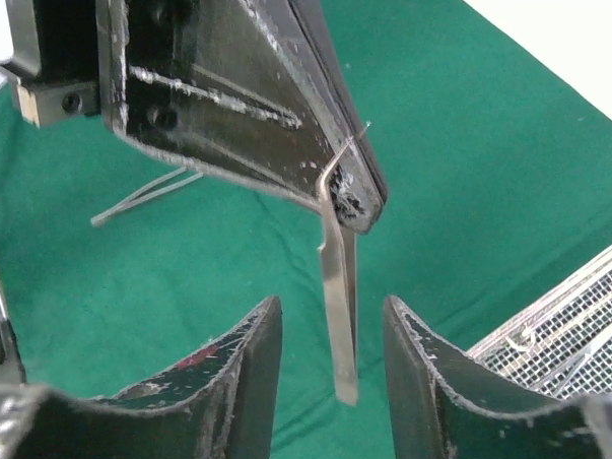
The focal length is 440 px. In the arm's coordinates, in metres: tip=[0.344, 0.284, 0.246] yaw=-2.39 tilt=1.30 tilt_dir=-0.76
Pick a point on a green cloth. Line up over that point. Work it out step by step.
Green cloth: pixel (525, 183)
Where the gripper would land: (332, 307)
Gap right in the picture ≈ 0.127 m
Gap up in the picture ≈ 0.168 m
Picture right, in the arm's axes = (cos(yaw), sin(yaw)) = (cos(-2.39), sin(-2.39)) = (-0.731, -0.683)
Picture up, in the arm's axes = (-sin(yaw), cos(yaw)) = (0.683, -0.731)
Move = gap right * picture right + gap up * picture up = 0.127 * (-0.731, -0.683) + 0.168 * (0.683, -0.731) = (0.022, -0.210) m
Target = tip + move = (0.344, 0.284) + (0.022, -0.210) = (0.366, 0.074) m
Length of the move = sqrt(0.022^2 + (-0.210)^2) = 0.211 m
Lined up before the move (within 0.02 m)? 0.211 >= 0.02, so no
